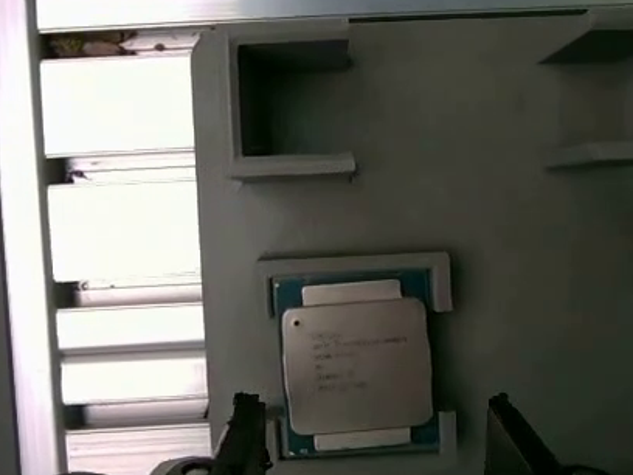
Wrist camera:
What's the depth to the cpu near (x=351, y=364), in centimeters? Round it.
18 centimeters.
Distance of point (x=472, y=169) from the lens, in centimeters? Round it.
19 centimeters.
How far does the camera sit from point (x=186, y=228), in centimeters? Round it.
20 centimeters.
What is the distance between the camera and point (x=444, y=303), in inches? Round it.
7 inches.
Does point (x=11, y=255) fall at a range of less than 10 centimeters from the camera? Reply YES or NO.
NO.
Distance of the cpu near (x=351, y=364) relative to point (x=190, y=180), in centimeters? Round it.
8 centimeters.
